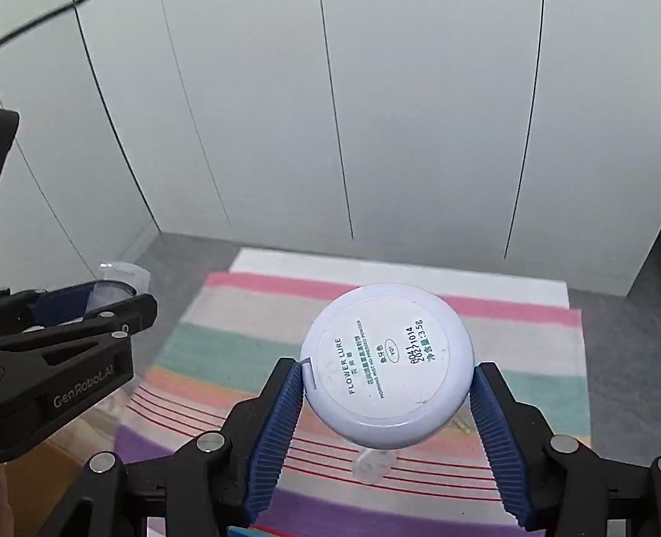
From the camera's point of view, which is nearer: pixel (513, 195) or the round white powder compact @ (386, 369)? round white powder compact @ (386, 369)
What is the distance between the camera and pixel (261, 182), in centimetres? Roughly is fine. 115
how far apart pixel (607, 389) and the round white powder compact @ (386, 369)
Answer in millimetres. 1000
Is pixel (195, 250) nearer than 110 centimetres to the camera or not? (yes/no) No.
